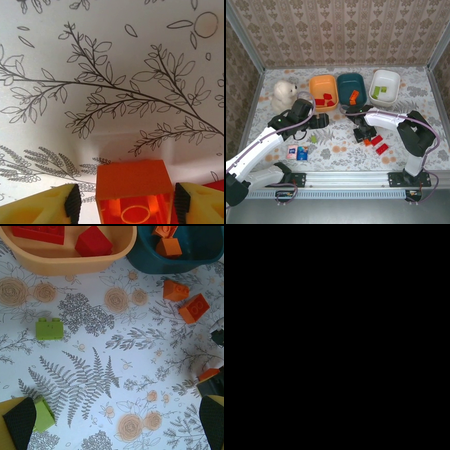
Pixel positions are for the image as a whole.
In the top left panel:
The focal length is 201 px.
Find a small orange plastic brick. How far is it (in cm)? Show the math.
Position in the image: (134, 190)
Opposite edges: (96, 199), (172, 199)
Size in the image = 172 − 96 = 76 px
Physical size ≈ 3.2 cm
Depth = focal length × physical size ÷ size in the image = 201 × 3.2 ÷ 76 = 8.5 cm
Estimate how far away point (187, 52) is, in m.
0.077
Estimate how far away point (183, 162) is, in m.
0.105
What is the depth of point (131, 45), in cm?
7.4
